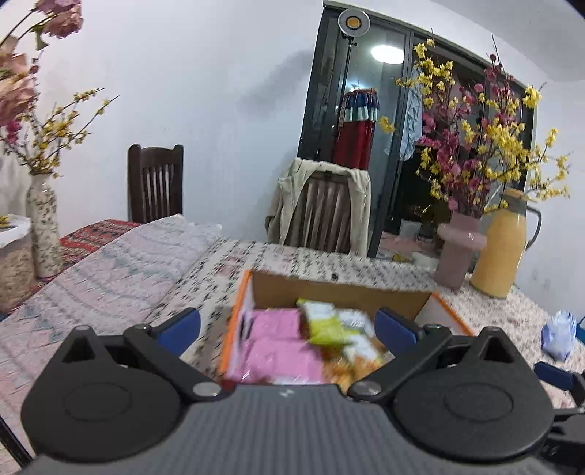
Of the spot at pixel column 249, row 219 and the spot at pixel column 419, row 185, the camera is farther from the spot at pixel column 419, row 185.
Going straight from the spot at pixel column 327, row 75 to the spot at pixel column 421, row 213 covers 2.36 m.
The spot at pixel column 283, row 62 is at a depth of 1.69 m.
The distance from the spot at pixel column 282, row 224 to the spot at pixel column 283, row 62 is 1.24 m.
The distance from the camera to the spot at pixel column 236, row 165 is 1.83 m.
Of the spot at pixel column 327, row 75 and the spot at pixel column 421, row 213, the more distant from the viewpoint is the spot at pixel column 421, row 213.
